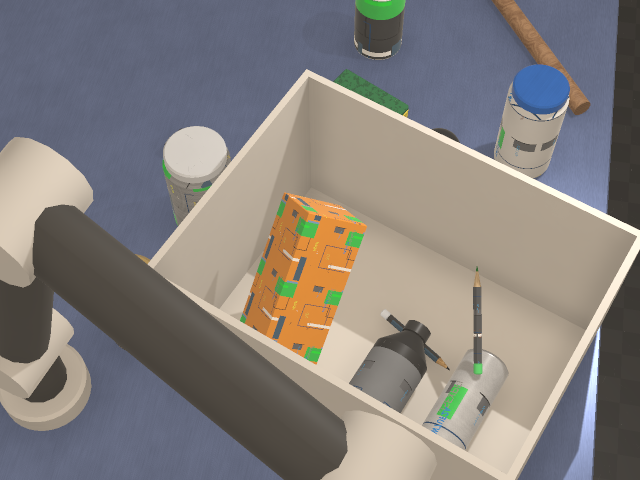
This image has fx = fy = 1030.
**Question:** Could you figure out which of the box seen at column 303, row 273 and the surface at column 392, row 277 is farther away?
**Answer:** the surface at column 392, row 277

**Question:** From this vantage point, how far off is the bottle seen at column 394, row 366? Answer in centimeters. Round it.
**Answer:** 111 centimetres

**Question:** In this picture, how far from the camera is the can seen at column 466, row 399? Answer in centimeters. Round it.
**Answer:** 111 centimetres

**Question:** What distance separates the pencil seen at column 400, row 328 from the camera? Answer in centimeters. Round it.
**Answer:** 120 centimetres

**Question:** What is the depth value of the surface at column 271, row 314? Answer in centimeters. Round it.
**Answer:** 108 centimetres

**Question:** Determine whether the surface at column 602, row 315 is positioned farther from the camera than the surface at column 374, row 171.
**Answer:** no

**Question:** need distance the can seen at column 466, row 399 to the box seen at column 303, row 273
Answer in centimeters. Round it.
**Answer:** 22 centimetres

**Question:** What depth does the camera see the surface at column 343, row 353 at? Answer in centimeters. Round it.
**Answer:** 119 centimetres

